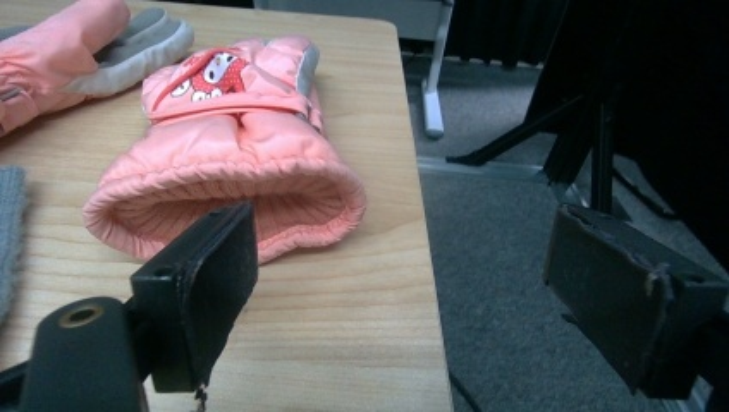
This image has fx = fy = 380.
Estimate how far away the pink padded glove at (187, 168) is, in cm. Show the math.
Real size ≈ 8.0 cm
Opposite edges: (92, 195), (321, 132)
Size in pixels = √((321 - 92)² + (195 - 132)²) = 238 px
Depth = focal length × real size / size in pixels = 380 × 8.0 / 238 = 12.8 cm
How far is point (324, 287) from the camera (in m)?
0.152
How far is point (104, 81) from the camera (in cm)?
24.2
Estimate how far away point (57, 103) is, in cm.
22.3
